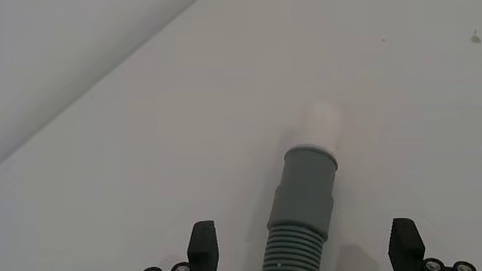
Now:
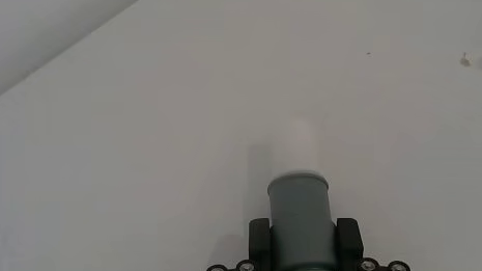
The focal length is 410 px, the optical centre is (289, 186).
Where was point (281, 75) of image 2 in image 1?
[307, 64]
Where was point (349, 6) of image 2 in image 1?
[367, 0]
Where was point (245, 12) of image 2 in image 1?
[274, 14]
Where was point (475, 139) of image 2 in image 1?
out of view
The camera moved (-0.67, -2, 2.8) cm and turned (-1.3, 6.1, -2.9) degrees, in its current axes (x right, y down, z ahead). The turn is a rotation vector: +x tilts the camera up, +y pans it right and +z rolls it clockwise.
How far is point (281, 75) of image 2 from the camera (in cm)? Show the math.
Match in image 1: (307, 64)
Lens distortion: small
Corrected for the turn = (307, 64) rotated by (1.3, -6.1, 2.9) degrees = (270, 54)
Disparity in y = 54 - 75 = -21 px
Pixels from centre = 54 - 186 = -132 px
Depth = (focal length * move down - pixels from centre * move ahead) / disparity = (410 * (-2) - (-132) * 2.8) / (-21) = (-820 - (-369.6)) / (-21) = -450.4 / (-21) = 21.4 cm
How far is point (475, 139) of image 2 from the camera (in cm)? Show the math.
Match in image 1: out of view, so can't triangulate
Depth by eye ~ 19.6 cm
